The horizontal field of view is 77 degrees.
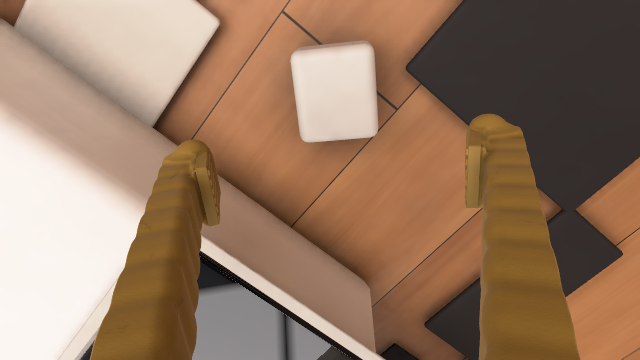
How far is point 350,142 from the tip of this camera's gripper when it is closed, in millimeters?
173

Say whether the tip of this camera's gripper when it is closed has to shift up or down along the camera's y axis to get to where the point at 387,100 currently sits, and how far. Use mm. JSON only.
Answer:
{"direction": "up", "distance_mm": 65}

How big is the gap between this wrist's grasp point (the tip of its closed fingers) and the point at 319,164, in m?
0.181

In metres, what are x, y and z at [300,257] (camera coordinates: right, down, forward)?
(-0.019, 0.077, 0.397)

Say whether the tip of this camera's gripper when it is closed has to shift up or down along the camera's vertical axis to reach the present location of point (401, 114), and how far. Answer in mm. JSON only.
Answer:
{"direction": "up", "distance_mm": 52}

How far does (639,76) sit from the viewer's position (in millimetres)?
351

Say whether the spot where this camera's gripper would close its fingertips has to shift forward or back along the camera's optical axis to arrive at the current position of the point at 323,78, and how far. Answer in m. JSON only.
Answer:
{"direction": "forward", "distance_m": 0.098}

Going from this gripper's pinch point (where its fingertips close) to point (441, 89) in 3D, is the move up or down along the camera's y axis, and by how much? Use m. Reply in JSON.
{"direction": "up", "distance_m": 0.071}

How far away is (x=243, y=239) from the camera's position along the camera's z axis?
35.6 centimetres

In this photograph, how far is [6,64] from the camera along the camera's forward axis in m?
0.320

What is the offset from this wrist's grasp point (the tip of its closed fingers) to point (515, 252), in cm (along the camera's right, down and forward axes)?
(4.2, 3.1, -12.6)

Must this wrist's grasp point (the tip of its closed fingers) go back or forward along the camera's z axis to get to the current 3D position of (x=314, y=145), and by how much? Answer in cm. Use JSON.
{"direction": "forward", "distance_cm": 17.3}

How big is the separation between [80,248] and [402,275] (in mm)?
323

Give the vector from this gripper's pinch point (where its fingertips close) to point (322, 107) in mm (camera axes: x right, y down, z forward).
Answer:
(-8, -50, 108)

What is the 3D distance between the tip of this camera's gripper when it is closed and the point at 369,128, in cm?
12.1

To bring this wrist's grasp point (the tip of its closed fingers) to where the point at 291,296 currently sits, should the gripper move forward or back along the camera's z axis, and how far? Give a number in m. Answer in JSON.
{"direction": "forward", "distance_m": 0.081}

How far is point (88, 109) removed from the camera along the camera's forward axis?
1.139 feet

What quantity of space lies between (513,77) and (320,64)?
0.572 feet

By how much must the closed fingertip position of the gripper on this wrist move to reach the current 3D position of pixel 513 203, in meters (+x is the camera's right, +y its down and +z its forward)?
(0.054, 0.019, -0.099)

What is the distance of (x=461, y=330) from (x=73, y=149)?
0.436 meters
